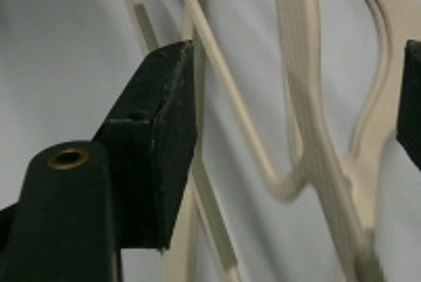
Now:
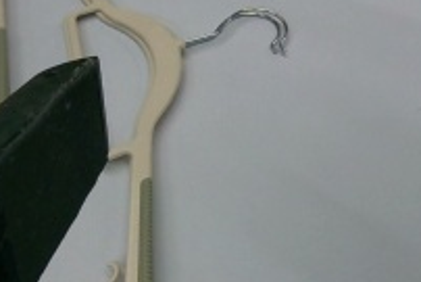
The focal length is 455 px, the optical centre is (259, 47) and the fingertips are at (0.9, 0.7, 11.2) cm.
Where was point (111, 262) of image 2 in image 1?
out of view
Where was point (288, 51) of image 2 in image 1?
out of view
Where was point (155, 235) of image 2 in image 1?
out of view
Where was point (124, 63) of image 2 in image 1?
[346, 28]
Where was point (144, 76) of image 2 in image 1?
[373, 57]
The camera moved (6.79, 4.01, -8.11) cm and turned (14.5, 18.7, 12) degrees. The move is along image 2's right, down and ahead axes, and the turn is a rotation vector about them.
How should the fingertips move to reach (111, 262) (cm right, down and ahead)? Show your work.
Match in image 1: out of view, so can't triangulate
Depth ≈ 22.1 cm
Right of the camera = (x - centre x) * depth / focal length = (111 - 259) * 22.1 / 455 = -7.2 cm
Down from the camera = (y - centre y) * depth / focal length = (262 - 47) * 22.1 / 455 = 10.4 cm
From the fingertips = (right, down, depth) - fingertips = (-7.2, 10.4, 22.1) - (0.9, 0.7, 11.2) = (-8.1, 9.7, 10.9) cm
Between the fingers? no
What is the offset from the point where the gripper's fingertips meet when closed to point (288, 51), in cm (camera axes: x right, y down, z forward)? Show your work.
Match in image 1: out of view, so can't triangulate
Depth ≈ 32.7 cm
Right of the camera = (x - centre x) * depth / focal length = (288 - 259) * 32.7 / 455 = 2.1 cm
Down from the camera = (y - centre y) * depth / focal length = (51 - 47) * 32.7 / 455 = 0.3 cm
From the fingertips = (right, down, depth) - fingertips = (2.1, 0.3, 32.7) - (0.9, 0.7, 11.2) = (1.2, -0.4, 21.5) cm
Between the fingers? no
